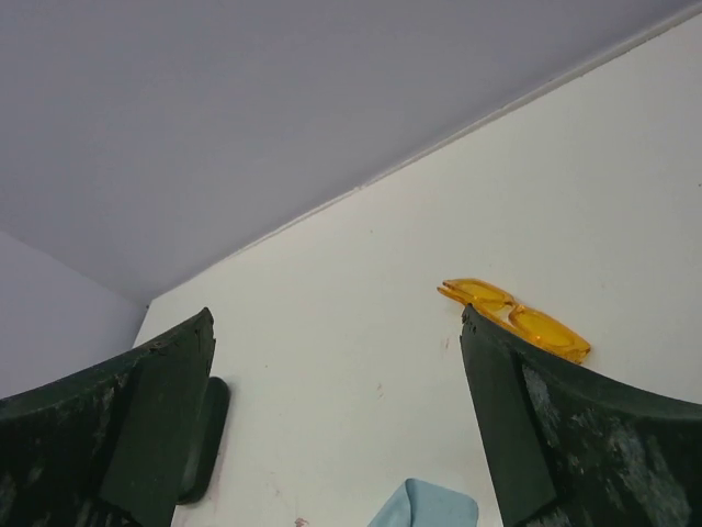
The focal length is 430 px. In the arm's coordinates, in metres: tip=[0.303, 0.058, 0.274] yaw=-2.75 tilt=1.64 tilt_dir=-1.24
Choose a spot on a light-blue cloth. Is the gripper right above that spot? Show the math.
Light-blue cloth: at (420, 504)
Where the gripper would land: (564, 505)
Offset right in the picture ≈ -0.111 m
Offset up in the picture ≈ 0.021 m
Picture right, in the arm's axes = (cos(yaw), sin(yaw)) = (cos(-2.75), sin(-2.75)) = (-0.924, -0.382)
Picture up, in the arm's axes = (-sin(yaw), cos(yaw)) = (0.382, -0.924)
Move = offset right × picture right + offset up × picture up = -0.111 × (-0.924, -0.382) + 0.021 × (0.382, -0.924) = (0.111, 0.023) m
Goal = tip + move = (0.303, 0.058) + (0.111, 0.023) = (0.414, 0.081) m
Distance to move = √(0.111² + 0.023²) = 0.113 m
Lined up (within 0.02 m)? 0.113 ≥ 0.02, so no
